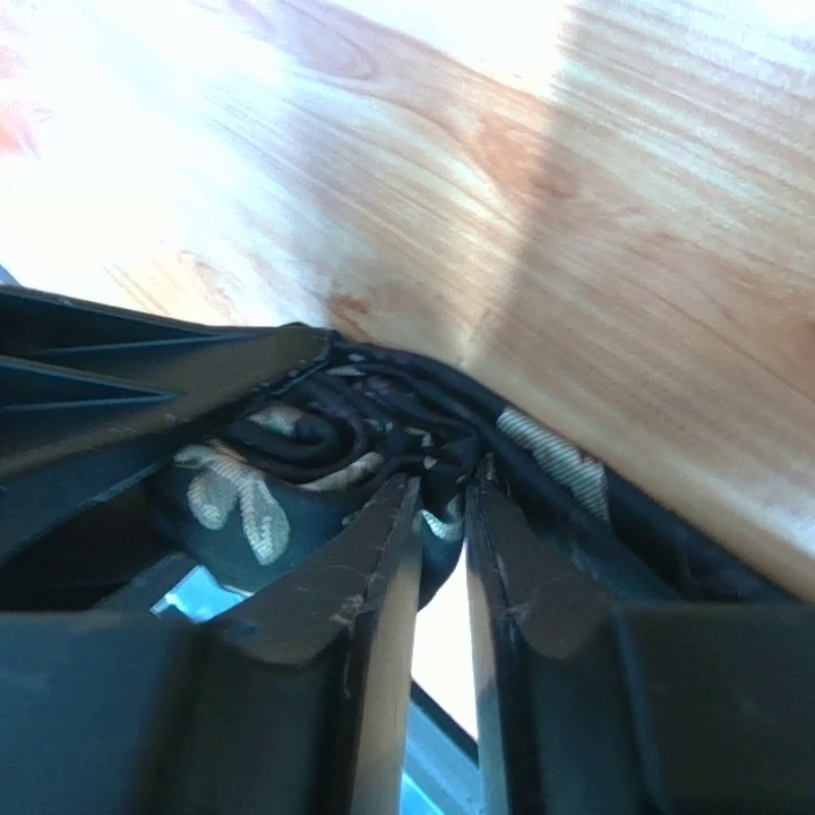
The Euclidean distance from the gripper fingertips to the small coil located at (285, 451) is 3.2 centimeters.
